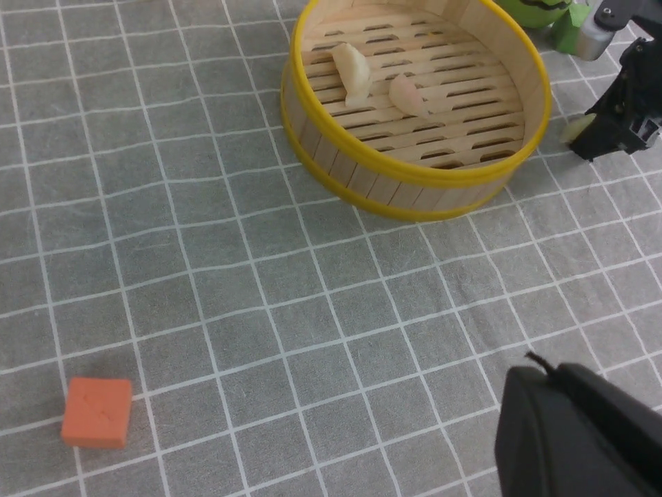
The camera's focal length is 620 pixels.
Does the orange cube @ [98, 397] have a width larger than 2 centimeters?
Yes
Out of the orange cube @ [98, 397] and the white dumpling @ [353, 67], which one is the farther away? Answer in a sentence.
Measured from the camera, the farther of the orange cube @ [98, 397] and the white dumpling @ [353, 67] is the white dumpling.
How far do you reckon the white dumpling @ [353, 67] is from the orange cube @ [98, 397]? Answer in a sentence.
Taking depth into account, the white dumpling @ [353, 67] and the orange cube @ [98, 397] are 13.0 inches apart.
